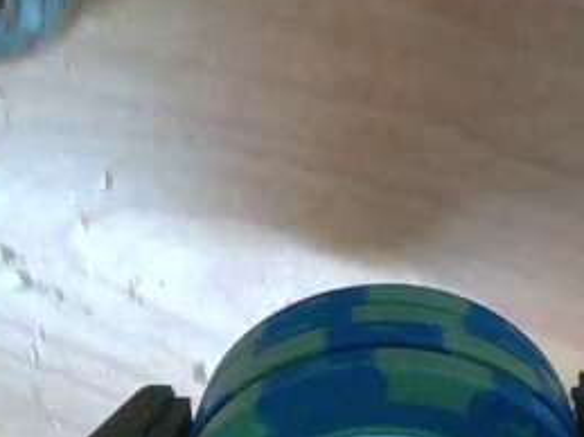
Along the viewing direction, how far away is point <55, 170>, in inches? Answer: 5.2
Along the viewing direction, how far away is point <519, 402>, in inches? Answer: 3.0
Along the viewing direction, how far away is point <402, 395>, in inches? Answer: 3.0
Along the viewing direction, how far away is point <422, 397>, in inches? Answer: 3.0
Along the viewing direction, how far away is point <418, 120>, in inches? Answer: 4.9
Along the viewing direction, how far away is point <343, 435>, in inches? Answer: 3.1
